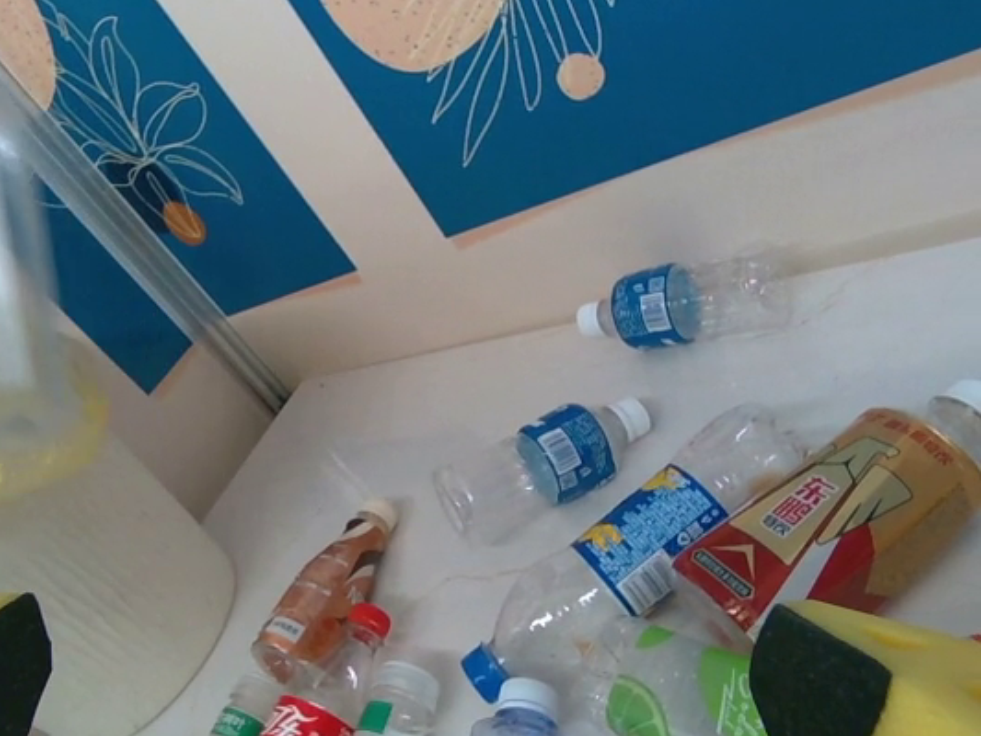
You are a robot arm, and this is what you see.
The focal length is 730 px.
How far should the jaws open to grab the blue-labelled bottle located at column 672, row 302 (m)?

0.062 m

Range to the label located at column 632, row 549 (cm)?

39.7 cm

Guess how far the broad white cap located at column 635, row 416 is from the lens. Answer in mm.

521 mm

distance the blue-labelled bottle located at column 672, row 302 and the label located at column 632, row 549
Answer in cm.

23.2 cm

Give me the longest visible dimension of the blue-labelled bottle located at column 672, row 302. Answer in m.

0.160 m

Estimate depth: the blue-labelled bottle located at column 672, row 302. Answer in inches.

21.7 in

